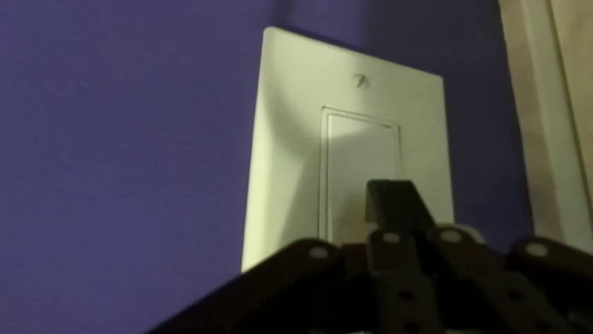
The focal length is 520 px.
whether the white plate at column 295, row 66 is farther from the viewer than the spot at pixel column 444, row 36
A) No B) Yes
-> A
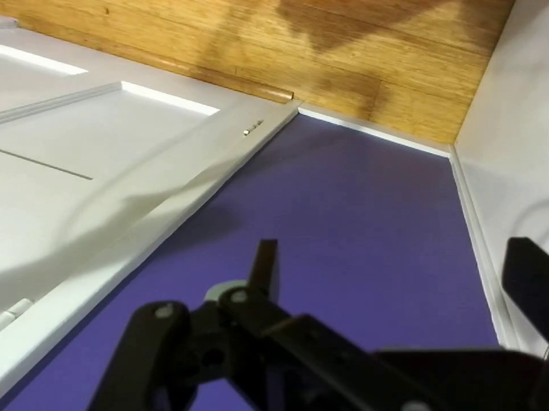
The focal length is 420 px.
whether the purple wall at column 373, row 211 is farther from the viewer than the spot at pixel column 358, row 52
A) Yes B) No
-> B
